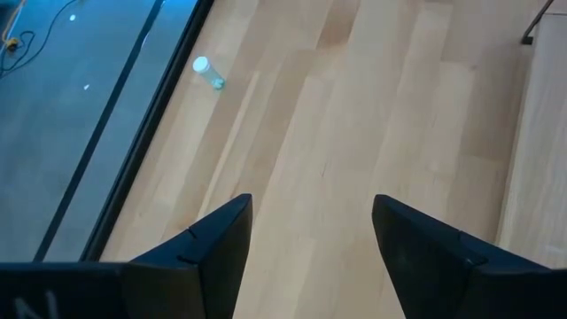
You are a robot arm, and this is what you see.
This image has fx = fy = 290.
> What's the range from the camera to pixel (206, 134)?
approximately 48.4 cm
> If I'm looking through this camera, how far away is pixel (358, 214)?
approximately 38.1 cm
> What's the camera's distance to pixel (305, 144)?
approximately 43.0 cm
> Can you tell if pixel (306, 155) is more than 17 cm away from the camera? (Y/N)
Y
